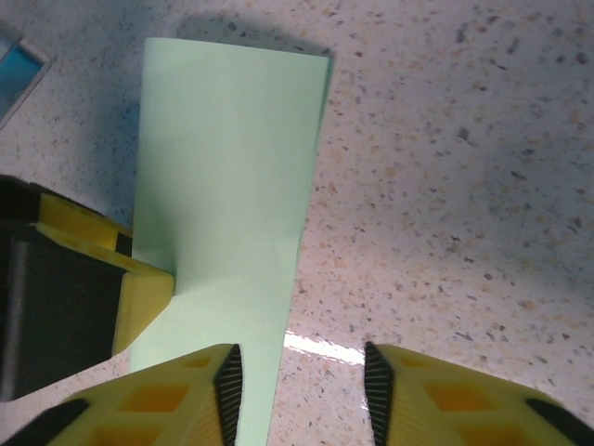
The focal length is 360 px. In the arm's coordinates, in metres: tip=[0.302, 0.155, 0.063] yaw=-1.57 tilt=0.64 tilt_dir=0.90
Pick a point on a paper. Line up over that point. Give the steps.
Paper: at (233, 167)
Going straight down, the gripper lands at: (375, 305)
Gap right in the image ≈ -0.067 m
Gap up in the image ≈ 0.057 m
Image right, in the arm's axes = (cos(yaw), sin(yaw)) = (cos(-1.57), sin(-1.57)) = (0.001, -1.000)
Image up, in the arm's axes = (-sin(yaw), cos(yaw)) = (1.000, 0.001)
Move = gap right · image right + gap up · image up = -0.067 · (0.001, -1.000) + 0.057 · (1.000, 0.001) = (0.057, 0.067) m
Target = tip + move = (0.302, 0.155) + (0.057, 0.067) = (0.359, 0.222) m
Length of the move = √(0.057² + 0.067²) = 0.088 m
Already lined up (within 0.02 m)? 0.088 ≥ 0.02, so no
